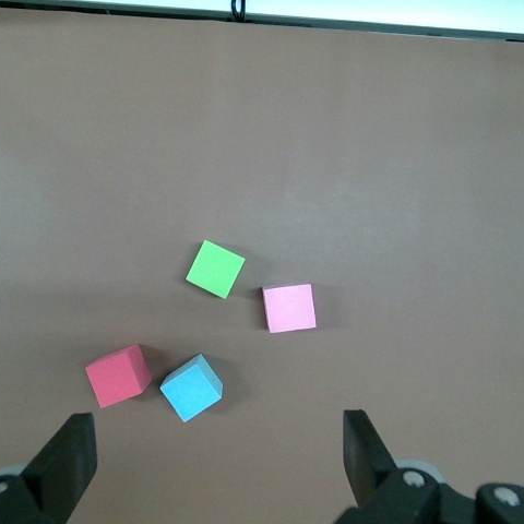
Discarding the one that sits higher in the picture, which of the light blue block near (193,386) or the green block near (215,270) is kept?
The light blue block.
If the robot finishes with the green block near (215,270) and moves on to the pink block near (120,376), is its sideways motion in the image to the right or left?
Left.
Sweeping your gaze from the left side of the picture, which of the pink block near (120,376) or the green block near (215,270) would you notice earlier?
The pink block.
